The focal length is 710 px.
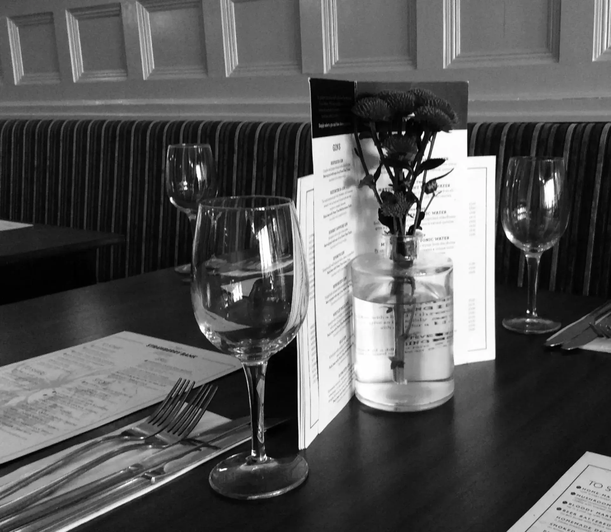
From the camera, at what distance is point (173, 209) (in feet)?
7.85

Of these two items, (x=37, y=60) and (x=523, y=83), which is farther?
(x=37, y=60)

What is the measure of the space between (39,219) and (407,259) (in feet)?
8.23

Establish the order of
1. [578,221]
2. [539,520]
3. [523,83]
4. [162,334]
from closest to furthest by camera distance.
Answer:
[539,520] → [162,334] → [578,221] → [523,83]

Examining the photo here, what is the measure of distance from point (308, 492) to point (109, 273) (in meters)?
2.24

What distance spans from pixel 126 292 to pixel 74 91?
2.23m

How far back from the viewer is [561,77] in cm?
190

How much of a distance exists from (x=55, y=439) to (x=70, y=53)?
9.12 feet

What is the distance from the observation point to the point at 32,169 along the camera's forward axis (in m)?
2.89

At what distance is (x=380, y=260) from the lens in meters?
0.71

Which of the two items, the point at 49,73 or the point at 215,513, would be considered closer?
the point at 215,513

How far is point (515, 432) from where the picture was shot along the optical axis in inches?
25.0

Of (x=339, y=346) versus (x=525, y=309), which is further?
(x=525, y=309)

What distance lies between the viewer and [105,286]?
4.11 ft

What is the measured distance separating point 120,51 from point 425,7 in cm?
140

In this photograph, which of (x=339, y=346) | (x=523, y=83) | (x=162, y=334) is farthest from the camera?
(x=523, y=83)

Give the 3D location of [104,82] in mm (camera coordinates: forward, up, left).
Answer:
(2982, 771, 849)

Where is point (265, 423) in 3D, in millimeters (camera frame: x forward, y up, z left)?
(651, -144, 37)

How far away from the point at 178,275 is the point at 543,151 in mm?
916

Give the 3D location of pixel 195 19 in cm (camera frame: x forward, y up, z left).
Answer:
(264, 92, 41)

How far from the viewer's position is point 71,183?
9.04 ft

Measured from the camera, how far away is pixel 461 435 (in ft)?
2.06

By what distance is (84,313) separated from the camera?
108cm
